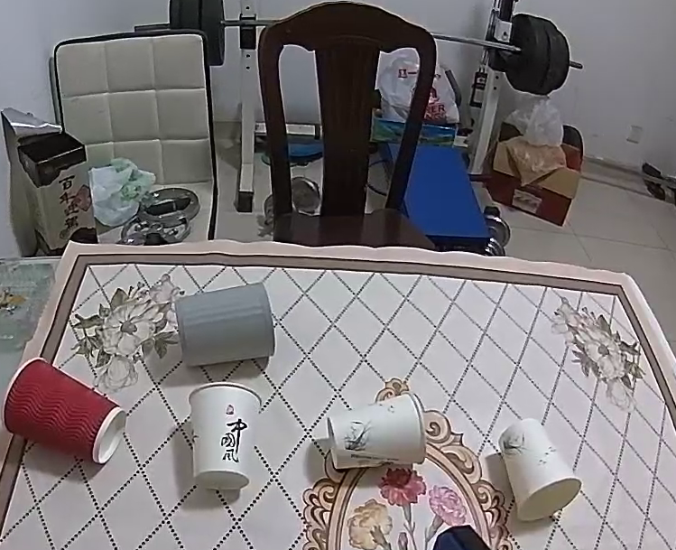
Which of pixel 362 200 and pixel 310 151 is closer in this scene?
pixel 362 200

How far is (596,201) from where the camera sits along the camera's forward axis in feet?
8.505

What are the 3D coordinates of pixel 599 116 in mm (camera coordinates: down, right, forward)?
(-870, 1423, 2641)

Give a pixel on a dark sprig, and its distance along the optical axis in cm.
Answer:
(377, 433), 51.7 cm

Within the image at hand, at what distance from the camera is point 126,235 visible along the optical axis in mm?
1264

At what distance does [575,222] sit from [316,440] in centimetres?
219.3

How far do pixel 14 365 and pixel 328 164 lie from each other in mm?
948

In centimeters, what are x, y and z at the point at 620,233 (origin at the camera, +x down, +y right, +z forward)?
(-24.4, 136.6, 241.1)

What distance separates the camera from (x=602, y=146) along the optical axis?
9.042ft

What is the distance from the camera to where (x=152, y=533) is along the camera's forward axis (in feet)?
1.508

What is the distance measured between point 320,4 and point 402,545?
1.108 m

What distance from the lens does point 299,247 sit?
0.801m

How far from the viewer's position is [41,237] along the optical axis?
3.806ft

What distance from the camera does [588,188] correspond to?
2682mm

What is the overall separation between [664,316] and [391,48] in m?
1.577

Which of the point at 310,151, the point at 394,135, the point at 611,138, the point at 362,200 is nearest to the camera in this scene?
the point at 362,200

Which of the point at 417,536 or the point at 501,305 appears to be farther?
the point at 501,305

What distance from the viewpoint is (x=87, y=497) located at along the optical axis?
475mm
